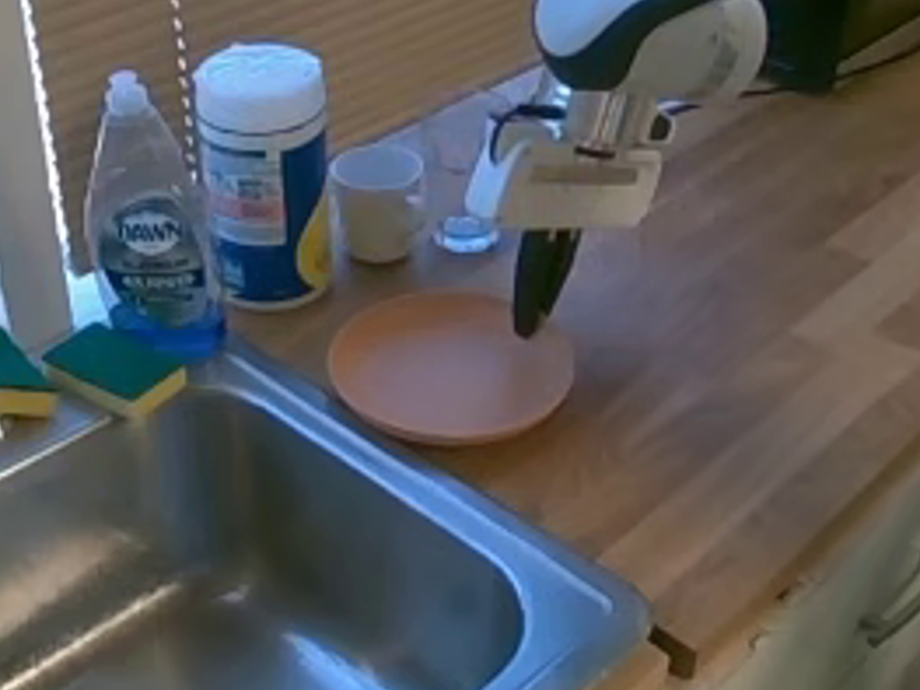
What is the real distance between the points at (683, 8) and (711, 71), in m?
0.103
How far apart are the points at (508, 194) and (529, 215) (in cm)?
3.6
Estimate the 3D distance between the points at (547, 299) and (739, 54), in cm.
27.0
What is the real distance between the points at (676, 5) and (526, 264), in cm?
30.7
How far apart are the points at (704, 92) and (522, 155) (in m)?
0.142
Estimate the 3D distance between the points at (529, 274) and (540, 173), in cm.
9.9
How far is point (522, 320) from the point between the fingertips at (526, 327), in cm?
1.2
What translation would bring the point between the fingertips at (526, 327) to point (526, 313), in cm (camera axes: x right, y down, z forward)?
-0.1, -1.3, -1.4
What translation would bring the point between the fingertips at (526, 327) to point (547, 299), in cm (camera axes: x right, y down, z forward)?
1.6, -2.4, -1.2
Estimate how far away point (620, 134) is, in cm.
109.2
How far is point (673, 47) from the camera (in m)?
0.964
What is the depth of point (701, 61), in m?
0.983
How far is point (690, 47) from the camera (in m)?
0.972
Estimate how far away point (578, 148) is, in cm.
110.1
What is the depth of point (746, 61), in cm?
100.4
